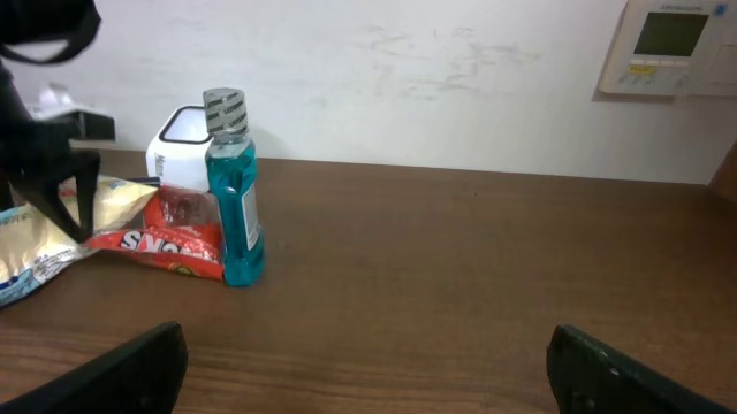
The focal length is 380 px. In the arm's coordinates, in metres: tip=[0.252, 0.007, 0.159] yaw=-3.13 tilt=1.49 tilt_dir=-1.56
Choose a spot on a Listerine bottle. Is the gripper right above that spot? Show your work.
Listerine bottle: pixel (232, 153)
Where the gripper would land: below the image
Offset right in the image ≈ -0.107 m
Offset up in the image ≈ 0.215 m
Image right, in the arm's axes = (cos(yaw), sin(yaw)) = (cos(-3.13), sin(-3.13)) = (-1.000, -0.012)
Image up, in the arm's axes = (-sin(yaw), cos(yaw)) = (0.012, -1.000)
Move = offset right · image right + offset up · image up = -0.107 · (-1.000, -0.012) + 0.215 · (0.012, -1.000) = (0.110, -0.214) m
Target = tip + move = (0.252, 0.007) + (0.110, -0.214) = (0.362, -0.207) m
Length of the move = √(0.110² + (-0.214)²) = 0.241 m
Lined up (within 0.02 m)? 0.241 ≥ 0.02, so no
